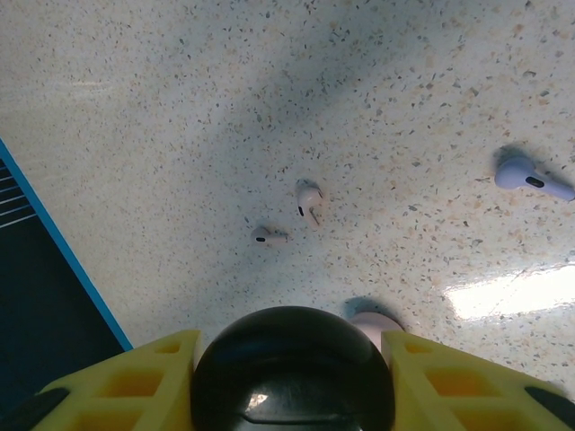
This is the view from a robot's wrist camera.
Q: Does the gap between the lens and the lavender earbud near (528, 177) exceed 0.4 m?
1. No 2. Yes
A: 1
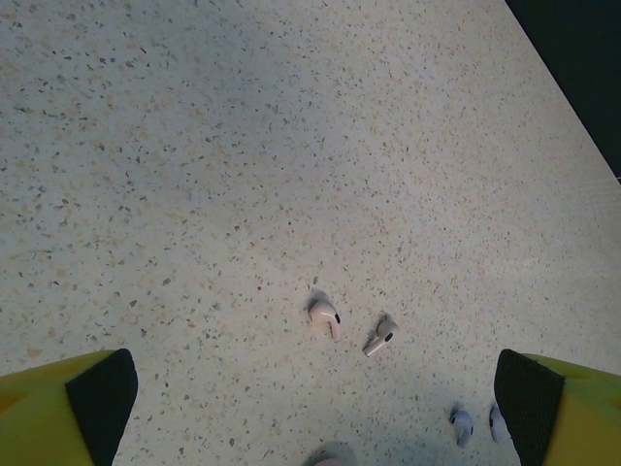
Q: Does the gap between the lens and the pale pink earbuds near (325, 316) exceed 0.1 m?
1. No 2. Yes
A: 2
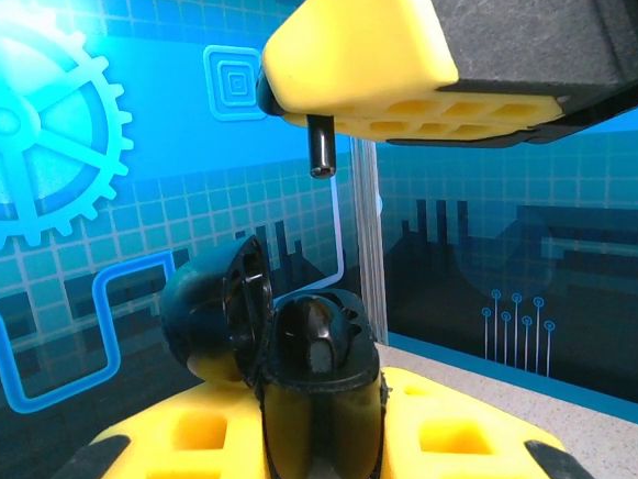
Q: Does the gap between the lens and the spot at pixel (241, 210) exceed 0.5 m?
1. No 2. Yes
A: 2
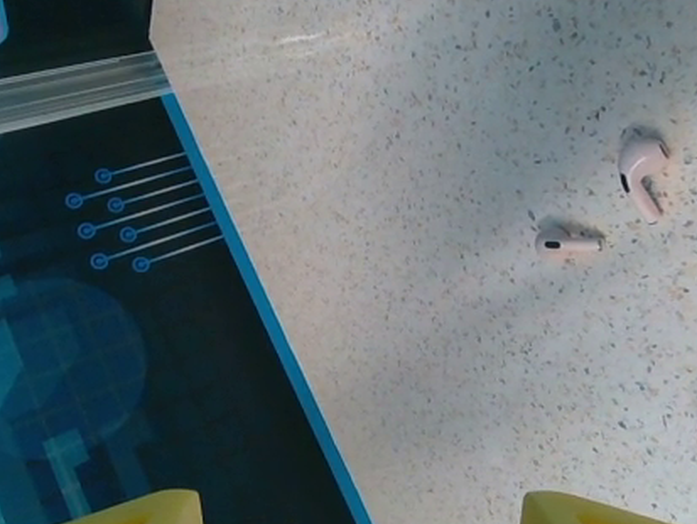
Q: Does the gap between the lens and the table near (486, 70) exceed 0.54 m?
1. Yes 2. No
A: 2
